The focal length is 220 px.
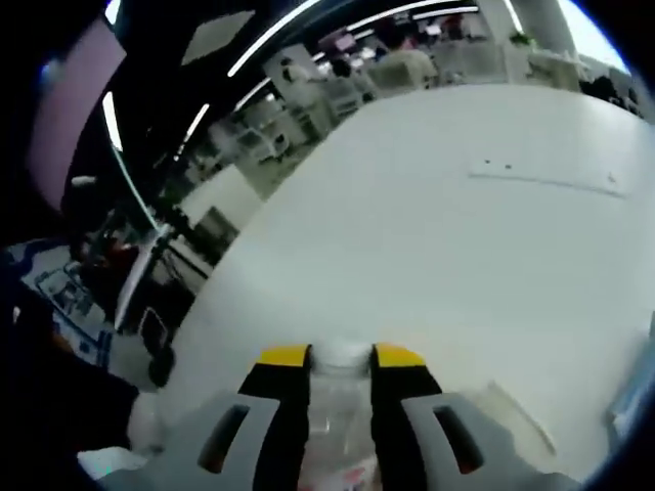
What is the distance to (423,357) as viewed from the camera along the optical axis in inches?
6.07

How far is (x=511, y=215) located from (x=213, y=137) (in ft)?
16.170

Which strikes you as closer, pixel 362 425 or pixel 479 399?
pixel 479 399

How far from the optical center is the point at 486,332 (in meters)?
0.138

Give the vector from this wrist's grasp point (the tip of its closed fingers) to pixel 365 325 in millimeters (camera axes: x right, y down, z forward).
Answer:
(15, 18, 72)

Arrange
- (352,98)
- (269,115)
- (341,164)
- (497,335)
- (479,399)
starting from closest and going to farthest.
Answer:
(479,399)
(497,335)
(341,164)
(352,98)
(269,115)

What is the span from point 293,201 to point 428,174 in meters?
0.293

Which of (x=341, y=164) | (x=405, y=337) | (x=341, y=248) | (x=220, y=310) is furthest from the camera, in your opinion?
(x=341, y=164)

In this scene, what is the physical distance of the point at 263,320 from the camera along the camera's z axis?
0.268 m

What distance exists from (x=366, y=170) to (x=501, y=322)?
0.354 meters

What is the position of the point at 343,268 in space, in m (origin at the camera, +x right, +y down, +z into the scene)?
(0.006, 0.023, 0.264)

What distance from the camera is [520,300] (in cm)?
13.6

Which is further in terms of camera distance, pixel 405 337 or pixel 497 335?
pixel 405 337

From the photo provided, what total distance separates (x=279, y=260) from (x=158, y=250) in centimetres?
30.0

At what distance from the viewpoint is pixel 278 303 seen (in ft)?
0.911

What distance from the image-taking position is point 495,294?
0.502ft

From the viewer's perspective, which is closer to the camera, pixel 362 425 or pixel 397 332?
pixel 362 425

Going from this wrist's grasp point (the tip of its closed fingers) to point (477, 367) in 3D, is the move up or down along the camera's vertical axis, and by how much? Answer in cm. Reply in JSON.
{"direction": "down", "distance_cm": 3.6}

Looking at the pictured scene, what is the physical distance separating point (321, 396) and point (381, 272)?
143 mm

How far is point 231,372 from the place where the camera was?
23.0 cm

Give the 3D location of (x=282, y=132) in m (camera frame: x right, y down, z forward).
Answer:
(-0.994, -2.106, 3.400)

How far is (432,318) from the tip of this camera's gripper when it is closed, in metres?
0.085

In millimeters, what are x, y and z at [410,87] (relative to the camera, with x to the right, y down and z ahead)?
(656, -1472, 1481)

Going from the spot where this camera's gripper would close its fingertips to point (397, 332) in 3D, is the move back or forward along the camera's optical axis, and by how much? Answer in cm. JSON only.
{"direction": "forward", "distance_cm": 5.2}

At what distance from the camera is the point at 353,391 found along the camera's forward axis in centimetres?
16.0

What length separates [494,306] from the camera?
0.147m
